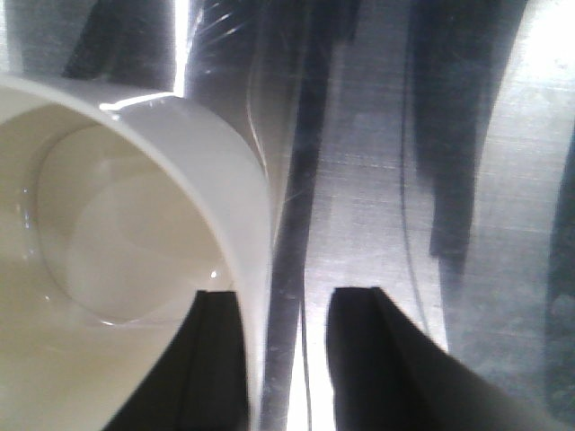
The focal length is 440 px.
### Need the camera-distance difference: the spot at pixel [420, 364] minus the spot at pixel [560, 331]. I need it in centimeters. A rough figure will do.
-11

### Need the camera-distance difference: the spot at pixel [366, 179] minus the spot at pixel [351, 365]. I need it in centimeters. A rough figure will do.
9

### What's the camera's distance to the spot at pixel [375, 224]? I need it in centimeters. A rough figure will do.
18

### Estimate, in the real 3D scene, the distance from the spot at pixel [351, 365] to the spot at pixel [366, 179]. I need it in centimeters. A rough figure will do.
10

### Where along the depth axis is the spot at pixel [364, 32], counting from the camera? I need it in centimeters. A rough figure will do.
17

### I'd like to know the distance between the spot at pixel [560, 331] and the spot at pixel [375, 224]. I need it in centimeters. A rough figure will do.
9

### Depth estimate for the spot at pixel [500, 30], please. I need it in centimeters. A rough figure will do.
17

